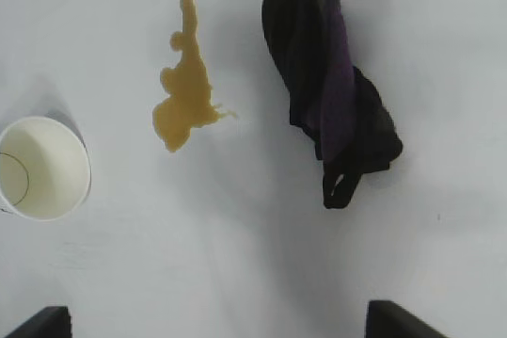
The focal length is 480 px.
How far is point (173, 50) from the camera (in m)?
0.347
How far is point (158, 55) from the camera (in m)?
0.356
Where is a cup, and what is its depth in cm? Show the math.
Location: (39, 167)
Edges: (28, 218), (52, 120)
Span in pixels = sqrt((52 - 28)^2 + (218 - 120)^2) = 101 px
Real span ≈ 8.5 cm
Distance from the camera = focal length * real span / span in pixels = 480 * 8.5 / 101 = 40.4 cm
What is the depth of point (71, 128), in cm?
42.6
